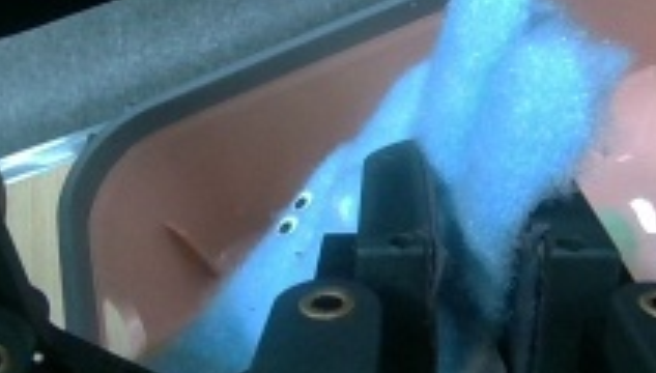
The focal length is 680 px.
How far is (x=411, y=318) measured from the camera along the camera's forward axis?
0.250 feet

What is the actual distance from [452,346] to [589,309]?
23 mm

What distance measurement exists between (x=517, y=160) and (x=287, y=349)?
1.63 inches

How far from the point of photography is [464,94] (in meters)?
0.100

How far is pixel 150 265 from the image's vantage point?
0.259 meters

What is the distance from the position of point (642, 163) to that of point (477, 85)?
0.201 metres

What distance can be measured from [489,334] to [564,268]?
0.067 ft

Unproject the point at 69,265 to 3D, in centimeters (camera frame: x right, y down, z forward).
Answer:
(-7.8, 2.4, 21.6)

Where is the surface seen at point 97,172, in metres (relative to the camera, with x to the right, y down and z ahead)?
(-0.077, -0.005, 0.235)

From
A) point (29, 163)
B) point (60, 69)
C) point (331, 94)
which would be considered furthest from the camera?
point (60, 69)

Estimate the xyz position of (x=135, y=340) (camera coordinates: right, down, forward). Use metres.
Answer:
(-0.063, 0.051, 0.233)

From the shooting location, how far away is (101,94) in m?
1.067

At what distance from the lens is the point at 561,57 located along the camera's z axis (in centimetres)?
9.0

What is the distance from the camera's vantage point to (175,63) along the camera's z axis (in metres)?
1.065

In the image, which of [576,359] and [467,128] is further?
[467,128]

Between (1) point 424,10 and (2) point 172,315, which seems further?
(2) point 172,315

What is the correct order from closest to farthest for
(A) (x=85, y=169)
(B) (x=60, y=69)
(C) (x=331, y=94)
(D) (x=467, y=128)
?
(D) (x=467, y=128)
(A) (x=85, y=169)
(C) (x=331, y=94)
(B) (x=60, y=69)

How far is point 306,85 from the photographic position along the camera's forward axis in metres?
0.246

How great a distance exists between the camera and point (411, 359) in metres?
0.077

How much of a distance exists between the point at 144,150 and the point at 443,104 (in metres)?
0.162

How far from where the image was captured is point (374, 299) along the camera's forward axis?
0.072 meters

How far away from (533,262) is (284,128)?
18.7 cm
